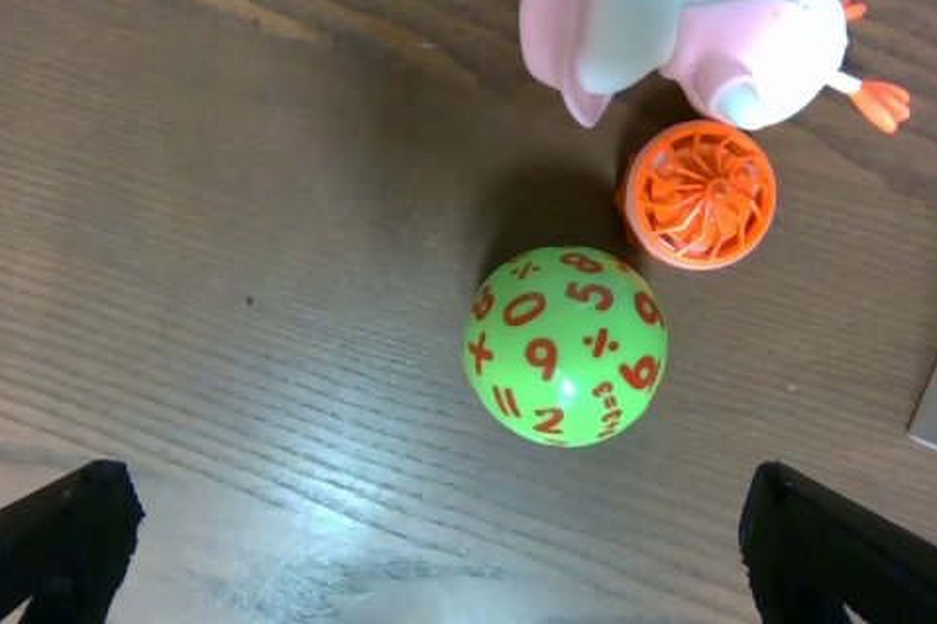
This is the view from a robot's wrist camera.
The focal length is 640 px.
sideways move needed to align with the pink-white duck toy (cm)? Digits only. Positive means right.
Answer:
9.5
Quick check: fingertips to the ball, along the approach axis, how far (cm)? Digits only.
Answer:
8.2
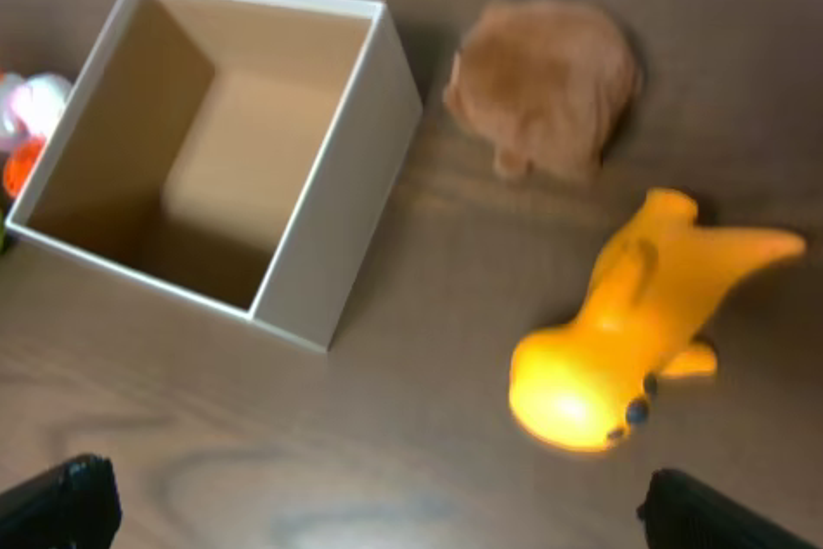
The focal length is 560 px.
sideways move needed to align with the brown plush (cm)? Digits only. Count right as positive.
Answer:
8.5
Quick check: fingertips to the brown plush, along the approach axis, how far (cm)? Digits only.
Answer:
24.0
